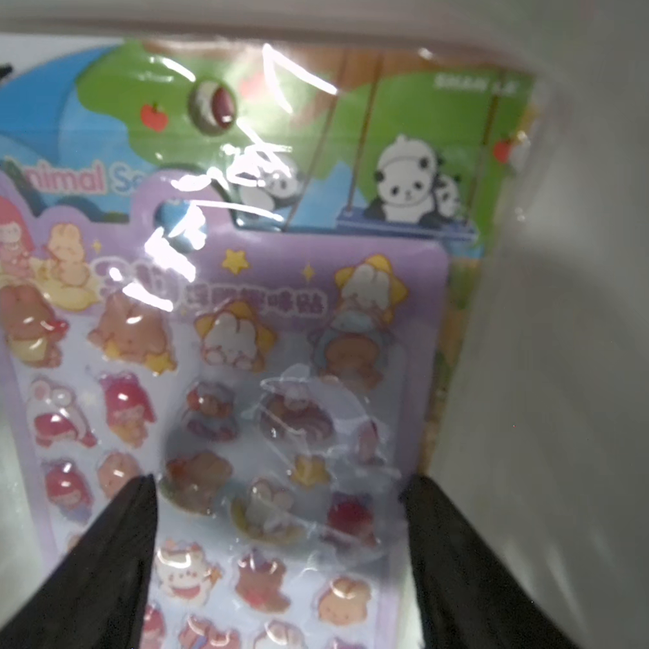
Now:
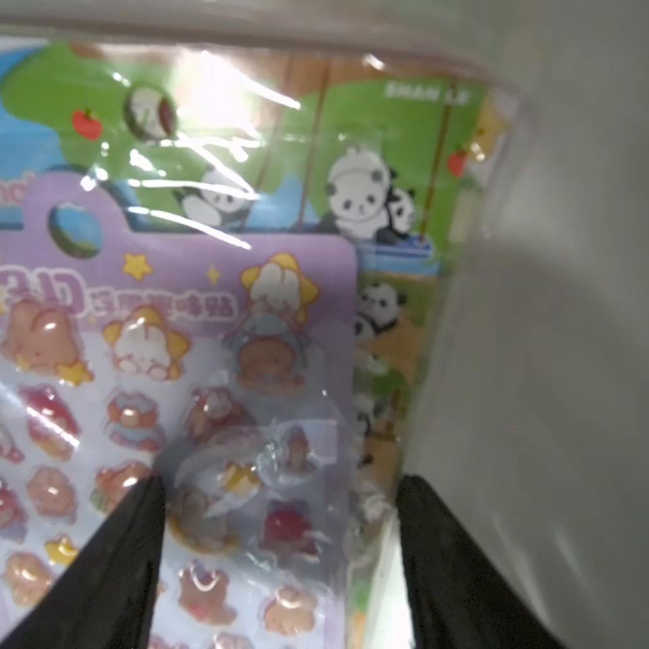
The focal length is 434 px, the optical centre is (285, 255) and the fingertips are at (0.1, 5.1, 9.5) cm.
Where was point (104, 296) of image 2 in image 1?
[199, 289]
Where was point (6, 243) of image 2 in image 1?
[110, 235]
